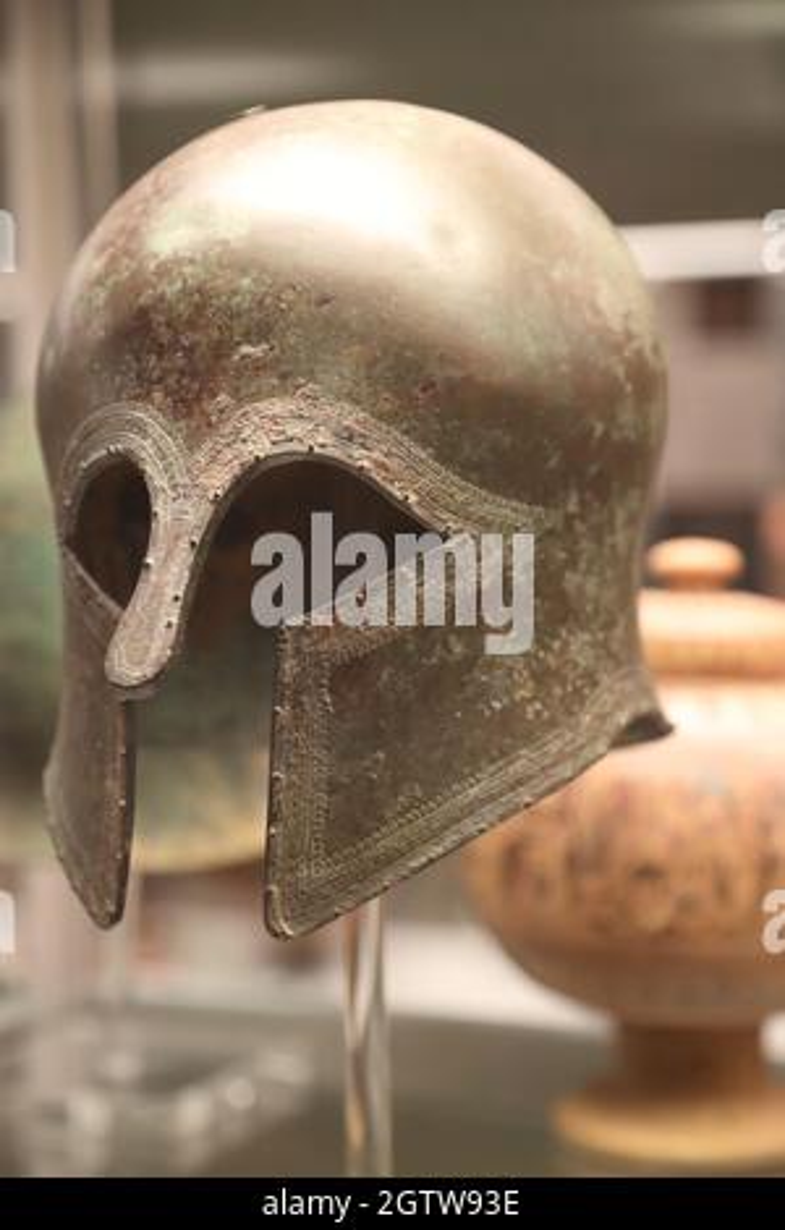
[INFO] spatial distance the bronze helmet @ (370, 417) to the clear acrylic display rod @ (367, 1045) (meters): 0.22
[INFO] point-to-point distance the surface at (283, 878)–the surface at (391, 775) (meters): 0.04
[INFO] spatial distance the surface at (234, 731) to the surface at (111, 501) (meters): 0.12
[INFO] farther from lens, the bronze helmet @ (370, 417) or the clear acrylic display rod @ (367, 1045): clear acrylic display rod
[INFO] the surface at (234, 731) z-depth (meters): 0.96
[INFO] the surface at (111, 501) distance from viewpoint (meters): 0.87
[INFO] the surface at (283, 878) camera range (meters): 0.76
